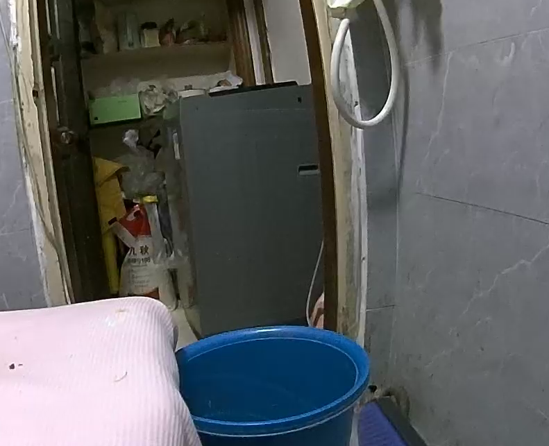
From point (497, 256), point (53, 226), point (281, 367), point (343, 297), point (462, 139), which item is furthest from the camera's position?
point (343, 297)

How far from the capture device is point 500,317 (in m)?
0.688

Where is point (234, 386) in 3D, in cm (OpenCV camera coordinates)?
(-5.5, 24.3, 60.6)

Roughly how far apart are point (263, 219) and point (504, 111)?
2.795 feet

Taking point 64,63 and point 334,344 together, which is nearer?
point 334,344

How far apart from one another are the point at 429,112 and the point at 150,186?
1.340m

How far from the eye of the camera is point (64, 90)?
59.74 inches

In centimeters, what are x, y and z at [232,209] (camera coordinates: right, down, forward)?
(-12.9, -4.0, 130.6)

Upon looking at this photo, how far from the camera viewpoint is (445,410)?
840 millimetres

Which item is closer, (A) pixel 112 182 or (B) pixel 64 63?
(B) pixel 64 63

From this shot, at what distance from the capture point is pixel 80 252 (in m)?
1.591

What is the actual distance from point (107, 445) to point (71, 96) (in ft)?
5.377

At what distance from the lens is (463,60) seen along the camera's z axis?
710 millimetres

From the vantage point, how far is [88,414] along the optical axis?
0.256 metres

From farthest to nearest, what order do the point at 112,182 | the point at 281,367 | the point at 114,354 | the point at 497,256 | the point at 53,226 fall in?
the point at 112,182, the point at 53,226, the point at 497,256, the point at 281,367, the point at 114,354

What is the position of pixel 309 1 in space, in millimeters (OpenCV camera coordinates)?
(118, -565, 992)

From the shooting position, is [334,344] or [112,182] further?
[112,182]

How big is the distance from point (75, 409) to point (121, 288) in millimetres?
1614

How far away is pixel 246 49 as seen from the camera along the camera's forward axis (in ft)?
6.773

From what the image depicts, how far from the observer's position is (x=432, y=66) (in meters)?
0.809

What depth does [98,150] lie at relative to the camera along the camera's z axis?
5.960 feet

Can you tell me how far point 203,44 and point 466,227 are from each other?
1.724m

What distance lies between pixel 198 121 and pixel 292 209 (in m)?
0.401
